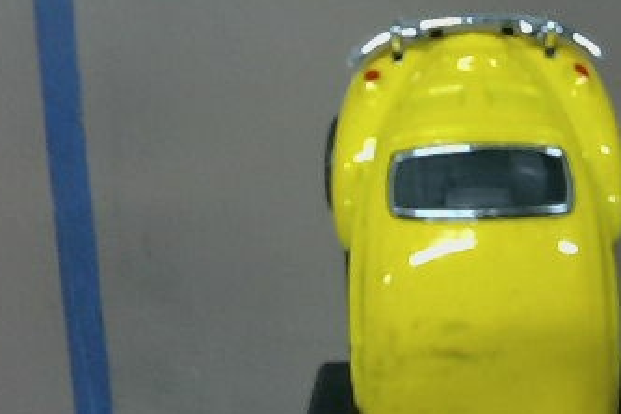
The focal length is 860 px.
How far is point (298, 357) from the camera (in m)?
0.281
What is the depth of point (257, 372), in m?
0.281
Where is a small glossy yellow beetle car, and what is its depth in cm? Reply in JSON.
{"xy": [478, 162], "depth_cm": 15.1}
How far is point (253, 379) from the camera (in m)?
0.281
